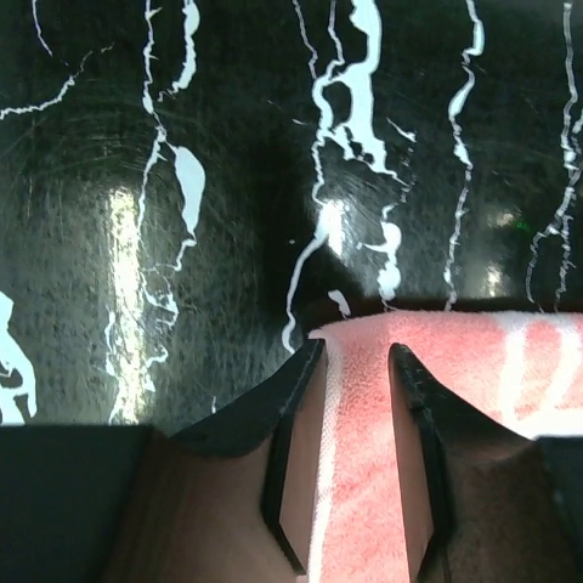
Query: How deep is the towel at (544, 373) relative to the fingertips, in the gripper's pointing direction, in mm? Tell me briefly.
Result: About 17mm, forward only.
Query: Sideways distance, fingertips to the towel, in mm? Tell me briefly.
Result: Something like 74mm right.
